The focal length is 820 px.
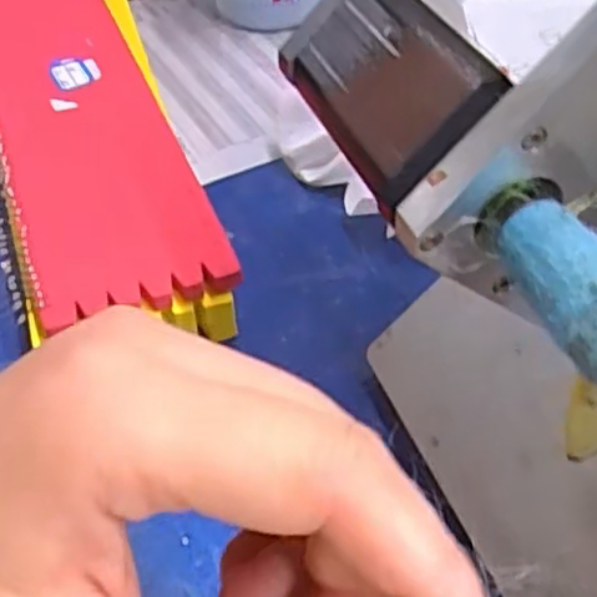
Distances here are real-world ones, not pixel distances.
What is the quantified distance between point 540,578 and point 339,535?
0.14m

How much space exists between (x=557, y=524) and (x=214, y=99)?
304 mm

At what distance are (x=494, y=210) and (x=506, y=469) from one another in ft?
0.38

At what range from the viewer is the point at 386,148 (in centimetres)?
19.9

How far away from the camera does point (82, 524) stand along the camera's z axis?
5.27 inches

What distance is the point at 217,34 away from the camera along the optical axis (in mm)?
503

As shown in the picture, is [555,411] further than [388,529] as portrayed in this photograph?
Yes

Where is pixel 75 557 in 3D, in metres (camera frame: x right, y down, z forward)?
(-0.037, 0.043, 0.138)

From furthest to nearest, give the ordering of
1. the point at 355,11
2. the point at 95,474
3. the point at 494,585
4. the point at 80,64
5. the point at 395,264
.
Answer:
the point at 80,64, the point at 395,264, the point at 494,585, the point at 355,11, the point at 95,474

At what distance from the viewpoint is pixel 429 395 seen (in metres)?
0.30

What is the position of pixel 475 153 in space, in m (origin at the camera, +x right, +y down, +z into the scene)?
(0.038, -0.032, 0.180)

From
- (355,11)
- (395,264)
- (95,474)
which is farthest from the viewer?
(395,264)

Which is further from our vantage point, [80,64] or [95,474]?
[80,64]

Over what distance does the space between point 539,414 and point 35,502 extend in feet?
0.60

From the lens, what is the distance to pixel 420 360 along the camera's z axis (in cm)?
30.6

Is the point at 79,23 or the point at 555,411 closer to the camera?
the point at 555,411

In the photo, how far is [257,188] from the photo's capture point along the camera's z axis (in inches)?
16.42

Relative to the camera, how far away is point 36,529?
0.435 feet

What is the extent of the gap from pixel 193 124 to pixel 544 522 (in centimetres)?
27.5

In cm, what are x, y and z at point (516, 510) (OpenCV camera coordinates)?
(6.7, 6.5, 26.7)

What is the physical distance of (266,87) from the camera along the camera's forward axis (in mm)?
465

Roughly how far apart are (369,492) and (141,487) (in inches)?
1.40

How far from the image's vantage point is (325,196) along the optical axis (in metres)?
0.41
